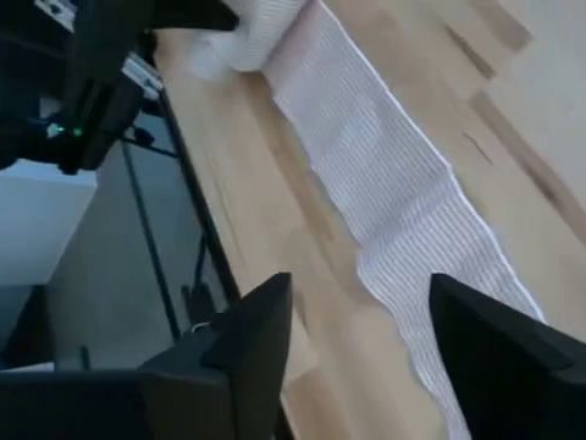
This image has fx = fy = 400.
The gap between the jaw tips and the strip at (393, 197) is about 5.5 in.
